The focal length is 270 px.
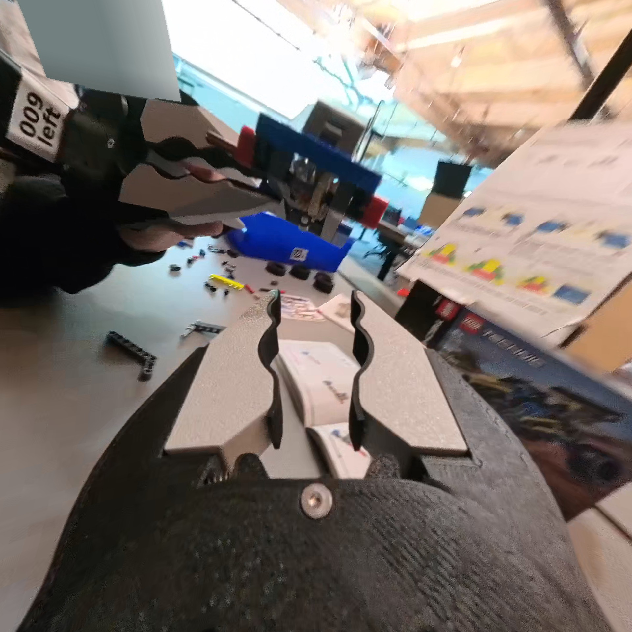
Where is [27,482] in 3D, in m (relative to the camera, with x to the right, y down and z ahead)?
(-0.160, 0.092, 0.147)

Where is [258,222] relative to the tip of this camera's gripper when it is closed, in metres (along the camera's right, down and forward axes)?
(-0.117, -0.177, 0.389)

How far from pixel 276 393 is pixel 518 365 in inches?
11.78

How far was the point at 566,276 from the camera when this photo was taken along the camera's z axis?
1.200 ft

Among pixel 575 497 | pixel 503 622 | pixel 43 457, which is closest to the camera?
pixel 503 622

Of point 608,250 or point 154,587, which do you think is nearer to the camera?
point 154,587

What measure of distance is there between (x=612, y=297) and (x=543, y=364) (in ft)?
0.562

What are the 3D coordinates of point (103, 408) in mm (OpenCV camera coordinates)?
(-157, 68, 196)

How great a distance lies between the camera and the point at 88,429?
18.0 centimetres

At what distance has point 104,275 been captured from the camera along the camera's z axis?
0.255 m

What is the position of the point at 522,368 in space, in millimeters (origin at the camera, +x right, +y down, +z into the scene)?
(213, 54, 273)

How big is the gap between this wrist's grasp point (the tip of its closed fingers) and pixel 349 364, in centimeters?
21.8

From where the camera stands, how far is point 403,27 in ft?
13.755

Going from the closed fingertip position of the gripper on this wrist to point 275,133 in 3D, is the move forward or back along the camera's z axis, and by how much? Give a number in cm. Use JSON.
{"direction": "back", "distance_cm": 4.7}

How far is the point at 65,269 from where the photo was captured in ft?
0.738

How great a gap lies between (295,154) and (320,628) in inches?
5.22

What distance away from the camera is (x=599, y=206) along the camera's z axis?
38.8cm

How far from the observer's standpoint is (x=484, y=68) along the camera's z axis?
4.306m

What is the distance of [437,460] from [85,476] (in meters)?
0.203

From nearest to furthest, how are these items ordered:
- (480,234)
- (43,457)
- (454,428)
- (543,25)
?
(454,428)
(43,457)
(480,234)
(543,25)

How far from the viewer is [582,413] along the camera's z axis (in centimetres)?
24.6

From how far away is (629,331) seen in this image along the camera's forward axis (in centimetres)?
30.5

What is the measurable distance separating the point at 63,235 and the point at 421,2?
5.669 meters

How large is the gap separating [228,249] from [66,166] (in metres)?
0.412

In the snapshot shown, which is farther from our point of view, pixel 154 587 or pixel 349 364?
pixel 349 364

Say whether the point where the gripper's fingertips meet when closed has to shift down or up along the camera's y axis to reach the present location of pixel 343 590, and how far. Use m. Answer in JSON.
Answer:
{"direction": "down", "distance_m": 0.056}

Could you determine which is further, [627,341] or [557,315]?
[557,315]
